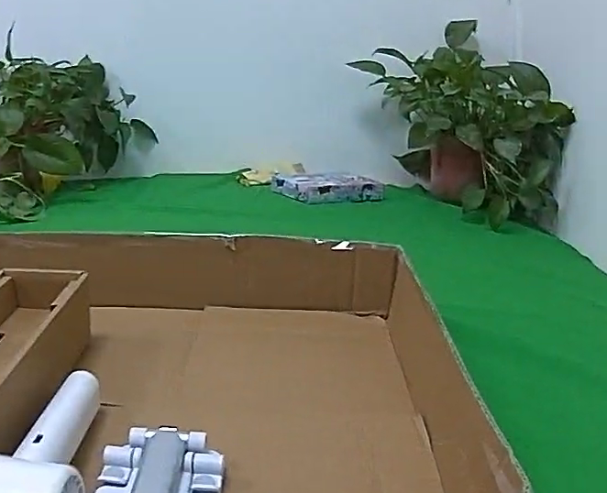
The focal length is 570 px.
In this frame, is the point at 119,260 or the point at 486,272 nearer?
the point at 119,260

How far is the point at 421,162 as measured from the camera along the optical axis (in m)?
1.263

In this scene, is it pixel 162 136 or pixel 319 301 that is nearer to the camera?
pixel 319 301

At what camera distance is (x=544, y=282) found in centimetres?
71.5

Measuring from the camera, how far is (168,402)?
1.181ft

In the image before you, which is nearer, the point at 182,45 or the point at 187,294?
the point at 187,294

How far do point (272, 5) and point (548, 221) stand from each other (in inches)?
28.01

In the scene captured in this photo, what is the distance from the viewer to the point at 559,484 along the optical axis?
321 millimetres

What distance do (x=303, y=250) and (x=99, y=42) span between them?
0.938m

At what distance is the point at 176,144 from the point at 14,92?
38.2 cm

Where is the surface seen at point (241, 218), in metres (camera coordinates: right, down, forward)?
(-0.095, -0.044, 0.879)

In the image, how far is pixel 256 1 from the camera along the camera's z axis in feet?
3.826

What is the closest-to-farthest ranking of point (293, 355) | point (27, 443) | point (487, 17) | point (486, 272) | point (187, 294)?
point (27, 443)
point (293, 355)
point (187, 294)
point (486, 272)
point (487, 17)

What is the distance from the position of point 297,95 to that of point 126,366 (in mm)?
938

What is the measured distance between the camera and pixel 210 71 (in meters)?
1.207

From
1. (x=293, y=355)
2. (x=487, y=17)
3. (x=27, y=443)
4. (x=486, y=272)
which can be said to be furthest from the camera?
(x=487, y=17)

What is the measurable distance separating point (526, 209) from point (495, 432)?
836 millimetres

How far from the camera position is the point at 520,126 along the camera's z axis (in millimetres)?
969

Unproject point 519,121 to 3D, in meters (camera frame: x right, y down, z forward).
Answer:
(0.398, -0.242, 0.970)

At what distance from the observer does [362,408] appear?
0.371 metres

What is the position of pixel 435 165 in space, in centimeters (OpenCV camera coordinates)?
(27.7, -17.5, 115.1)

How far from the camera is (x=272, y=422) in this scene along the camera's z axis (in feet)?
1.144

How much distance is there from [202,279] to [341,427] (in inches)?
8.31
